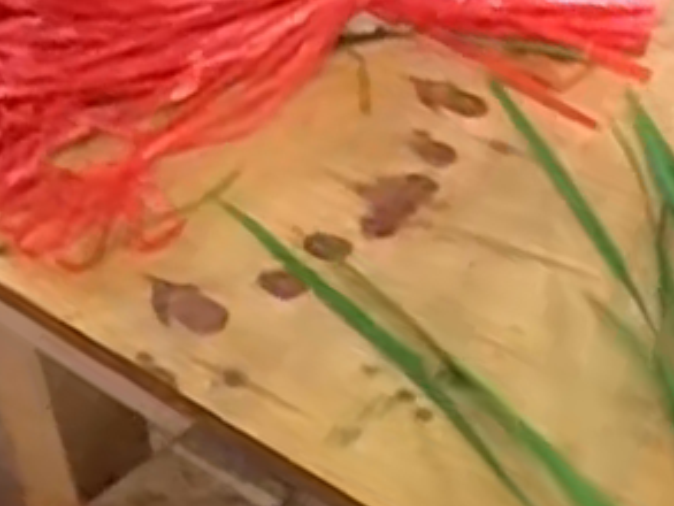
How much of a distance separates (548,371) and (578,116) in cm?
15.5

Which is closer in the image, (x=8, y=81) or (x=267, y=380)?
(x=267, y=380)

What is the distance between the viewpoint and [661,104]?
24.39 inches

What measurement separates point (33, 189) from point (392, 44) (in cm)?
18.3

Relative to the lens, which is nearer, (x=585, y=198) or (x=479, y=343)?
(x=479, y=343)

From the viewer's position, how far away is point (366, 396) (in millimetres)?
496

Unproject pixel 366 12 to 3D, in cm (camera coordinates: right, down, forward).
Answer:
(1.4, -11.0, 66.6)

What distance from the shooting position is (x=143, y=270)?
0.559 meters

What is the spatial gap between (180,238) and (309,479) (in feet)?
0.419

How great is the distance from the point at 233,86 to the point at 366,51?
71 mm

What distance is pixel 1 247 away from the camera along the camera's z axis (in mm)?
578

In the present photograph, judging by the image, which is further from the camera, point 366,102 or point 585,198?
point 366,102

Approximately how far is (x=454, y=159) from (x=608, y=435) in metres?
0.169

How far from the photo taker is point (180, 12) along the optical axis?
0.644 metres

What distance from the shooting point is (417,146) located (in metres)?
0.614

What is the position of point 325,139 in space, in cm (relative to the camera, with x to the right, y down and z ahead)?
(-0.5, -4.8, 62.2)

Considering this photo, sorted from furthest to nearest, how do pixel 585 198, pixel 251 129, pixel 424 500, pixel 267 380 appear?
1. pixel 251 129
2. pixel 585 198
3. pixel 267 380
4. pixel 424 500

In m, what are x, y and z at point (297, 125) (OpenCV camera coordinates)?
(-0.017, -0.055, 0.630)

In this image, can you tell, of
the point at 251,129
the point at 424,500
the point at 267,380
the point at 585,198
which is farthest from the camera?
the point at 251,129

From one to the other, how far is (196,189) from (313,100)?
0.078 m

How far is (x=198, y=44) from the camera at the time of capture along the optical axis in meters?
0.644

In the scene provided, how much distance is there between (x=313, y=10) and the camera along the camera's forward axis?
25.60 inches

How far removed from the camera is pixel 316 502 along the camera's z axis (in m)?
0.495
